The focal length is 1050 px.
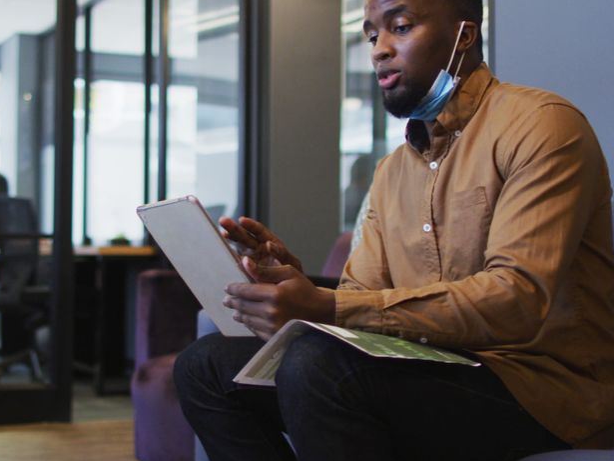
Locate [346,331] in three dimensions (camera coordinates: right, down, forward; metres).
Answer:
(0.06, 0.14, 1.47)

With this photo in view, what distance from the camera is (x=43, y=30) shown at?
14.7ft

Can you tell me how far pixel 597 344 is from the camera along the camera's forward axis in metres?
1.66

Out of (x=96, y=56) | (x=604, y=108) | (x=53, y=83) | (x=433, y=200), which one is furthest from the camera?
(x=96, y=56)

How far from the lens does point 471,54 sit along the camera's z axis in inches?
72.3

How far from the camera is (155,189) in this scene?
617 cm

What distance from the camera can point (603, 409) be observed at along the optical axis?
163 cm

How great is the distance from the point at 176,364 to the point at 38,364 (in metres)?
2.84

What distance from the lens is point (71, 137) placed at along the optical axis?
14.8 ft

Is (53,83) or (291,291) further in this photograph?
(53,83)

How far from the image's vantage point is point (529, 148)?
1.59 metres

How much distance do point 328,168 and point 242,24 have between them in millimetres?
793

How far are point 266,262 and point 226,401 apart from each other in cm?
25

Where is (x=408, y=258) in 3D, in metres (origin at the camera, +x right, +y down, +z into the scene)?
(0.18, 0.05, 1.83)

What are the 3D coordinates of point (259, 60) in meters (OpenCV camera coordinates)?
(-0.22, -0.77, 4.75)

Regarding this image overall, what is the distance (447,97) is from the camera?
5.91 feet

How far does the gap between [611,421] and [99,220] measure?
5.70 metres

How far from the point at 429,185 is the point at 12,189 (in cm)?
312

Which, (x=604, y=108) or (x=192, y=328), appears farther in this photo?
(x=192, y=328)

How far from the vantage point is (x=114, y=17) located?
7.03 metres

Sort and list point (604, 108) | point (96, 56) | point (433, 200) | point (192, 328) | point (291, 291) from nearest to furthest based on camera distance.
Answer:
1. point (291, 291)
2. point (433, 200)
3. point (604, 108)
4. point (192, 328)
5. point (96, 56)

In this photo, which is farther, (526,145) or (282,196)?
(282,196)

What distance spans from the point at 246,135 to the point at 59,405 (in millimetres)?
1464
